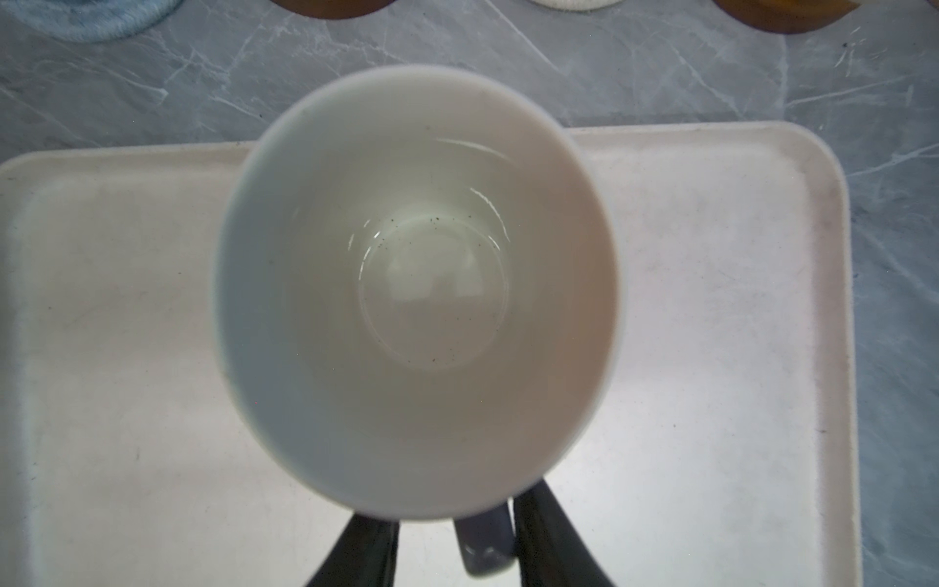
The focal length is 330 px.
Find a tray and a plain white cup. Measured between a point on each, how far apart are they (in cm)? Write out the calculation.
Tray: at (705, 480), depth ≈ 15.9 cm
Plain white cup: at (418, 286), depth ≈ 14.6 cm
Offset in the image plane ≈ 16.3 cm
Depth offset = 15.9 - 14.6 = 1.3 cm
Straight-line distance = sqrt(offset in the image plane^2 + depth offset^2) = sqrt(16.3^2 + 1.3^2) = 16.4 cm
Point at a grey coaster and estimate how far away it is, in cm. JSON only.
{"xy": [83, 21], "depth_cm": 14.4}
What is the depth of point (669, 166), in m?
0.157
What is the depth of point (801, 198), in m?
0.158
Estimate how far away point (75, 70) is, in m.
0.150
